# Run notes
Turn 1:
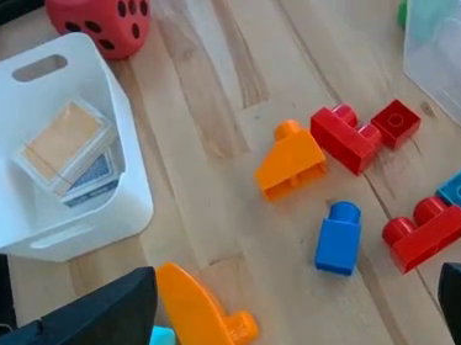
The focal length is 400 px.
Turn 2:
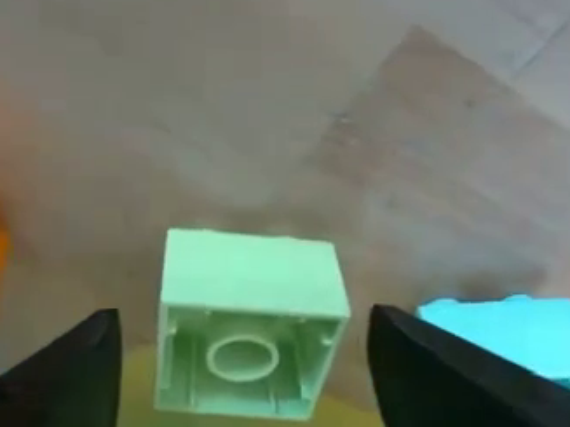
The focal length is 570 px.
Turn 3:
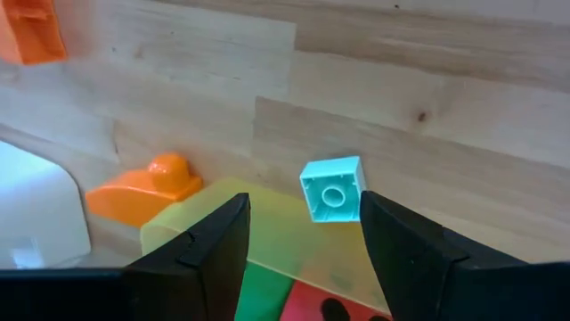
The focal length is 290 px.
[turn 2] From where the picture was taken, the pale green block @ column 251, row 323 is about 4 inches away.
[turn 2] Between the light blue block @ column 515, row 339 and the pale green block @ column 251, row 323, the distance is 2 inches.
